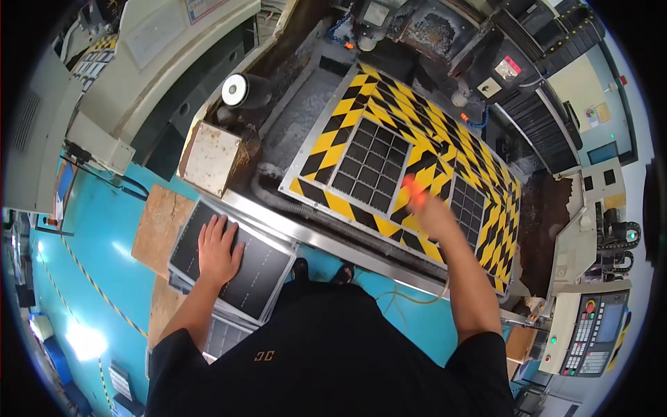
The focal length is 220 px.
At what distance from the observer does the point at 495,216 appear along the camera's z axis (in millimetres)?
695

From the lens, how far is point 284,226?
1.391 ft

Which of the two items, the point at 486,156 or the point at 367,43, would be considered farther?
the point at 486,156

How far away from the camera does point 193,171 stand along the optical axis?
37.1 cm

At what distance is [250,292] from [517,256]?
1.230m

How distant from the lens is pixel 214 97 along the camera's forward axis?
358 mm

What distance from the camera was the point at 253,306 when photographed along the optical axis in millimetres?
436

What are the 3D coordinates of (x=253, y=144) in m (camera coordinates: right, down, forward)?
(-0.192, -0.159, 0.479)

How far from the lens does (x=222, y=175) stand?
0.380m

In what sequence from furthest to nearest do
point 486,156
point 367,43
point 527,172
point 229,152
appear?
point 527,172 → point 486,156 → point 367,43 → point 229,152

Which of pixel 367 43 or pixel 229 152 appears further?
pixel 367 43

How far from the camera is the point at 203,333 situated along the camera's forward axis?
306 mm

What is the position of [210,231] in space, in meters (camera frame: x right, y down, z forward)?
(-0.270, 0.046, 0.419)

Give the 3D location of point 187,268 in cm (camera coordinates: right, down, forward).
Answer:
(-34.7, 14.0, 41.3)

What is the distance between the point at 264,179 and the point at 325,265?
872 millimetres

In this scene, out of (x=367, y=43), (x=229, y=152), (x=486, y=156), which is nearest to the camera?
(x=229, y=152)

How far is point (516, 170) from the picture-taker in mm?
908

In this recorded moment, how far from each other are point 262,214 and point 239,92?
24.0cm

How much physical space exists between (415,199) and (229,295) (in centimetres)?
48.0

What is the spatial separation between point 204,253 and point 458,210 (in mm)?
749

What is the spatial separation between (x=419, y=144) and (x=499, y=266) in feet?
1.957

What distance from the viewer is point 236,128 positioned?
1.440 ft
